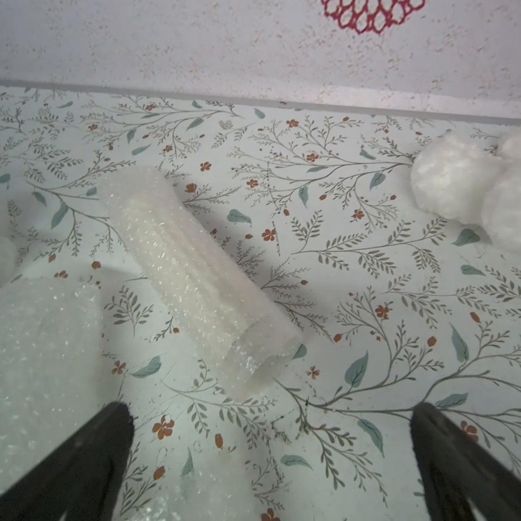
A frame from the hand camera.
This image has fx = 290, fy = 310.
To reach the back roll at column 190, row 289, the hand has to go left.
For the fingertips to be even with the back roll at column 190, row 289, the arm must advance 13.8 centimeters.
